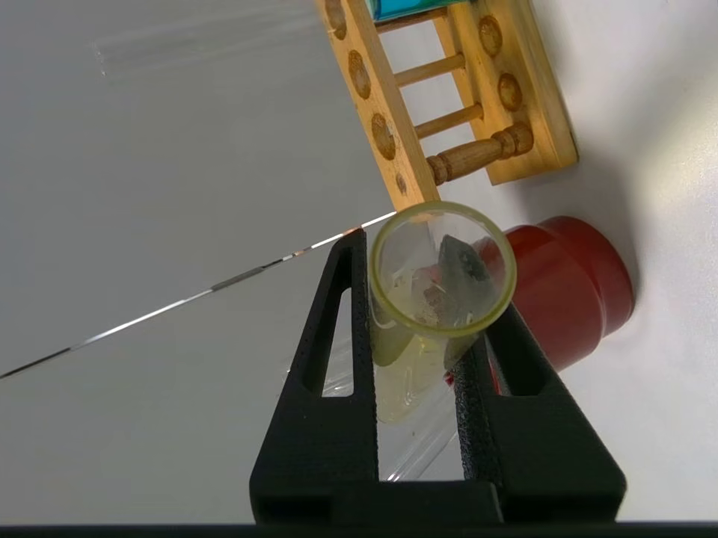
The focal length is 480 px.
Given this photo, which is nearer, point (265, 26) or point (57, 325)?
point (57, 325)

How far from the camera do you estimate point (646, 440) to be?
27.9 centimetres

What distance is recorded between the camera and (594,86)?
21.2cm

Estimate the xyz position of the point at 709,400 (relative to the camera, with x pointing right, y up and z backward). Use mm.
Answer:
(165, -62, -224)

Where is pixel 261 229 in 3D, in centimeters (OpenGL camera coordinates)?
(-8.3, 3.4, -41.2)

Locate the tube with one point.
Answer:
(407,373)

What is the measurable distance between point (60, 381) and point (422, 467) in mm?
324

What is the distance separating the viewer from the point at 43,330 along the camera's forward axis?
36.7 cm

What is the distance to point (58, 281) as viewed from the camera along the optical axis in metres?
0.368

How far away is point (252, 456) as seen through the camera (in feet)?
1.376

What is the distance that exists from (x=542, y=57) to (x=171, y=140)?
0.943ft

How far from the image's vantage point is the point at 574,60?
0.710 ft

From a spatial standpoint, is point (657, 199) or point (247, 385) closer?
point (657, 199)

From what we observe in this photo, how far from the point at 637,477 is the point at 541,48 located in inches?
10.43

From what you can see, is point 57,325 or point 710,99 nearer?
point 710,99

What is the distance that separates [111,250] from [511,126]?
0.308 m

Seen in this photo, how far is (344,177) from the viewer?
1.413 feet

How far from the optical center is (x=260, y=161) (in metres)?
0.409
